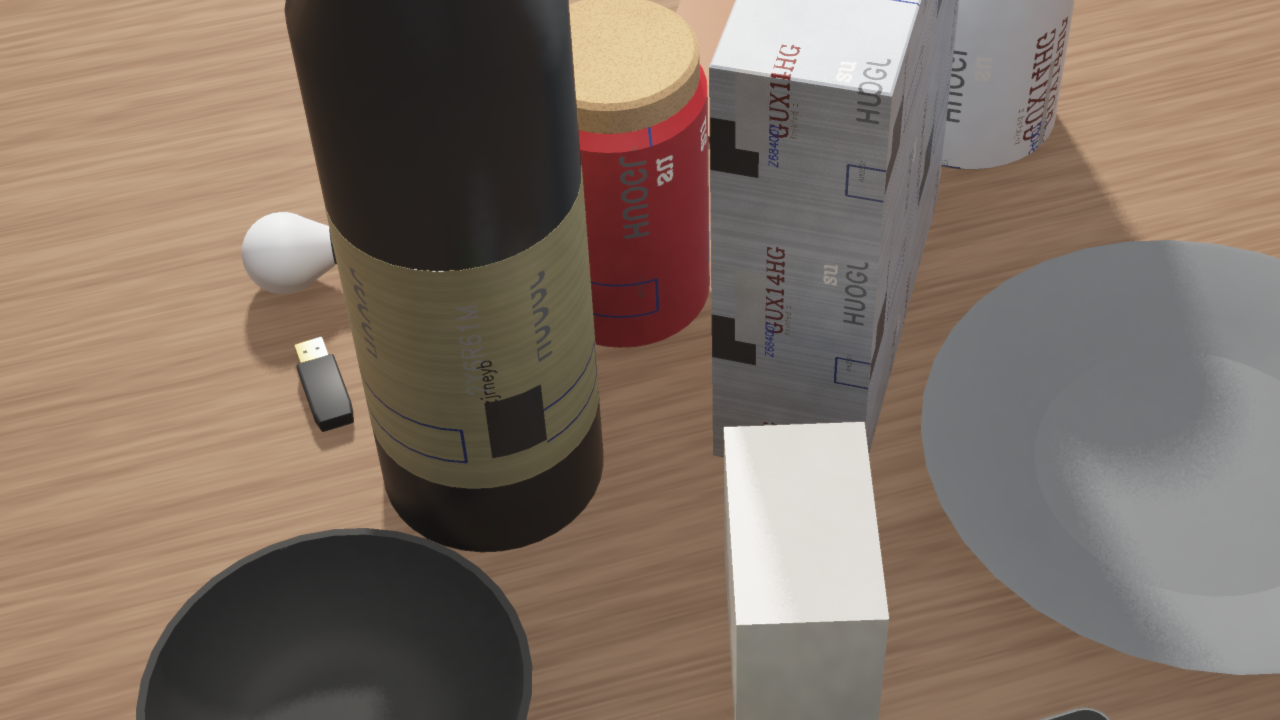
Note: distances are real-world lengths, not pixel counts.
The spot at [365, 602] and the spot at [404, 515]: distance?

4.8 cm

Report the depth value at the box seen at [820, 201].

66.5 cm

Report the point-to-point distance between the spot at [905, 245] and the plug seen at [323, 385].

24.2 cm

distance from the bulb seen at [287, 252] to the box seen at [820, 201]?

26.4 cm

